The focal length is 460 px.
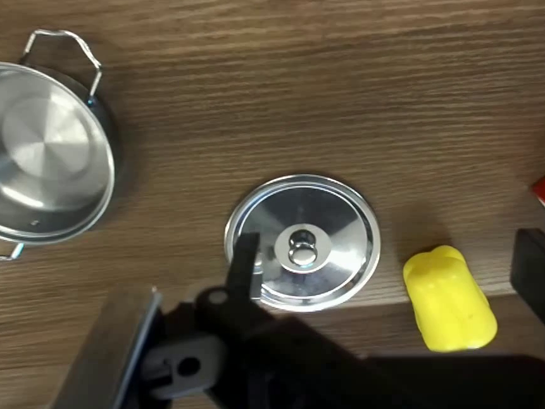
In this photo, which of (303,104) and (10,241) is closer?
(303,104)

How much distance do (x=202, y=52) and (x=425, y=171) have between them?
146mm

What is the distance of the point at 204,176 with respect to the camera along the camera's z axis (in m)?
0.29

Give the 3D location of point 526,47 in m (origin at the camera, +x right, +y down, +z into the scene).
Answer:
(0.138, -0.085, 0.240)

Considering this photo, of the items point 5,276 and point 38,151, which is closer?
point 38,151

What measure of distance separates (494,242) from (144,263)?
0.23 meters

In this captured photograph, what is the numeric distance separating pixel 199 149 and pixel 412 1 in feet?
0.47

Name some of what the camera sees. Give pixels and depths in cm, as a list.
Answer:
- table (349,76): 25.5 cm
- metal lid (304,244): 29.9 cm
- metal pot (20,153): 28.9 cm

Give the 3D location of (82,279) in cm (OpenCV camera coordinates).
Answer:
(-12.7, 5.1, 32.7)

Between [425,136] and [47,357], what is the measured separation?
1.020 feet

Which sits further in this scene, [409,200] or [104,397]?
[409,200]

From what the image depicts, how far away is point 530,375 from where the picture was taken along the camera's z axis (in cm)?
8.6

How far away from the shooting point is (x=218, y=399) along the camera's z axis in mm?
113

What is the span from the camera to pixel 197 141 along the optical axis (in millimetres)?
279

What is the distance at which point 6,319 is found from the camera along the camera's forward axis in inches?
13.65

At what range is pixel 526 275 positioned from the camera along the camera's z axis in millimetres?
145

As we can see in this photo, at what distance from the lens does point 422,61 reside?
9.78 inches

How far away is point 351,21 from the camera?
0.799ft
